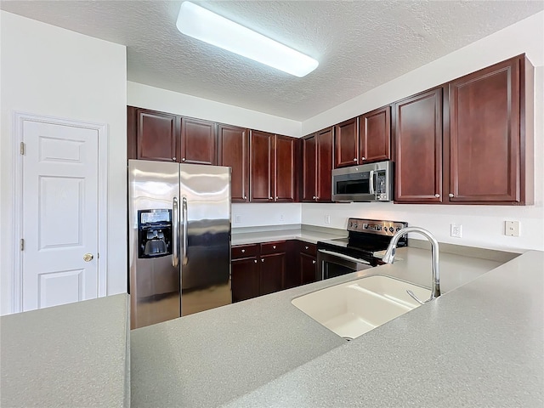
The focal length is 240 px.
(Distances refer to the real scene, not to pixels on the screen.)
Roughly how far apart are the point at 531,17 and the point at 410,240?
72.3 inches

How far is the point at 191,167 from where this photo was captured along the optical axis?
88.9 inches

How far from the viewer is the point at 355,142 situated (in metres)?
2.63

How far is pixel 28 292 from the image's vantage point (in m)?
1.67

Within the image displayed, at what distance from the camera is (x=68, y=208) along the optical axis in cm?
180

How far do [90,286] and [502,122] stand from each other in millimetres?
3167

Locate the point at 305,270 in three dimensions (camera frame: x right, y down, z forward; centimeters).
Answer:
(41, 82, 293)

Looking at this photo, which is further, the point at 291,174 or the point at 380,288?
the point at 291,174

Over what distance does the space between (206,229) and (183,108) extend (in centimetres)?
159

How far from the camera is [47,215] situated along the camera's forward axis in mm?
1740

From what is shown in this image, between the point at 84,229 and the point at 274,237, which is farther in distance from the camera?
the point at 274,237

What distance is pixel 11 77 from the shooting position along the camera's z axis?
1.64 meters

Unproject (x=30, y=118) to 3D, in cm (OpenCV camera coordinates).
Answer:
(-170, -60, 168)

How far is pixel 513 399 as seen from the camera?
0.40 m

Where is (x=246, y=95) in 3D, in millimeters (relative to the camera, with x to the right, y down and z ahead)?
(-314, -1312, 2895)

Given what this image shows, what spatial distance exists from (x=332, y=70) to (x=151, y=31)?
159cm

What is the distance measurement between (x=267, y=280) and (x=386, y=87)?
2570 millimetres

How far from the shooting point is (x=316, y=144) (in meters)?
3.22

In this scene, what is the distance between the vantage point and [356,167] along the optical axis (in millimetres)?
2580

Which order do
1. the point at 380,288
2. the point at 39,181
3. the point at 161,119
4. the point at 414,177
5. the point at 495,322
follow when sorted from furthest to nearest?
the point at 161,119
the point at 414,177
the point at 39,181
the point at 380,288
the point at 495,322

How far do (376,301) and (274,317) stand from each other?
0.72 meters

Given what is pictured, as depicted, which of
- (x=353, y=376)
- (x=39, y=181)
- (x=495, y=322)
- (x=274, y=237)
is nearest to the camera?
(x=353, y=376)
